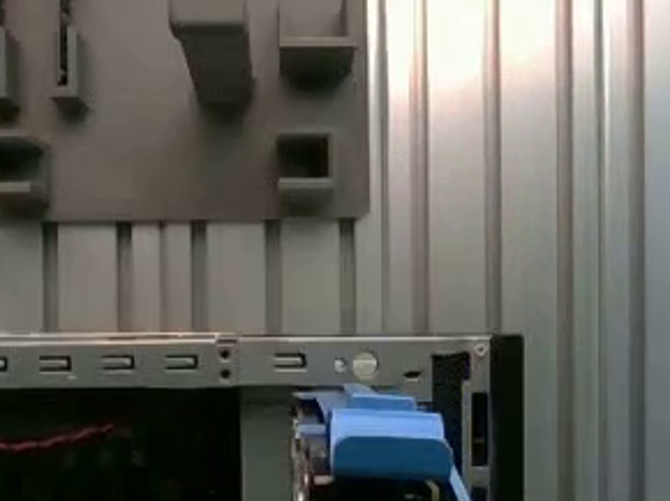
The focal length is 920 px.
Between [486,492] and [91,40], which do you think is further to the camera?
[91,40]

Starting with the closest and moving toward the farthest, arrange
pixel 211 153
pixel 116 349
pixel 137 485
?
1. pixel 116 349
2. pixel 137 485
3. pixel 211 153

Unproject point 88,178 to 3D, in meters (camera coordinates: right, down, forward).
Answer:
(-0.130, -0.037, 0.487)

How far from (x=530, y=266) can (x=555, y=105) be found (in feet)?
0.293

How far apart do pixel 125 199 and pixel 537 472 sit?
0.266 metres

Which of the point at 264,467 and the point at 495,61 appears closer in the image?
the point at 264,467

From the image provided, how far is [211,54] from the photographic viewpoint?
401 mm

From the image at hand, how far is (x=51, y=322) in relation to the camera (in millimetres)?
489

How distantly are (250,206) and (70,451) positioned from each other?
159 mm

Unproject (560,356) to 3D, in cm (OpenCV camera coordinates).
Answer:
(12.3, 5.8, 49.9)

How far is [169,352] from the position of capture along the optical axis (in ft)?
1.037

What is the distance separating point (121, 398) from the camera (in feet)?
1.518

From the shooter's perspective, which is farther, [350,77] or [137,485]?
[350,77]

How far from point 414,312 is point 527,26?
16.8 centimetres

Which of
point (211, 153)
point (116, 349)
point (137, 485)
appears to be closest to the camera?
point (116, 349)

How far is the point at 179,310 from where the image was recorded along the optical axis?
0.490 m

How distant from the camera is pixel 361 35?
508mm

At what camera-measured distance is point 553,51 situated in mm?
515

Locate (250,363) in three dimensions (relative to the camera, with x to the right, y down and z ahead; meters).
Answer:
(-0.030, 0.040, 0.318)

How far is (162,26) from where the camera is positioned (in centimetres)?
49.6

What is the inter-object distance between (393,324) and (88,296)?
16.5 centimetres

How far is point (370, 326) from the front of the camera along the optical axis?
0.495 metres

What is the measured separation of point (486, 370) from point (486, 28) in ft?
0.821
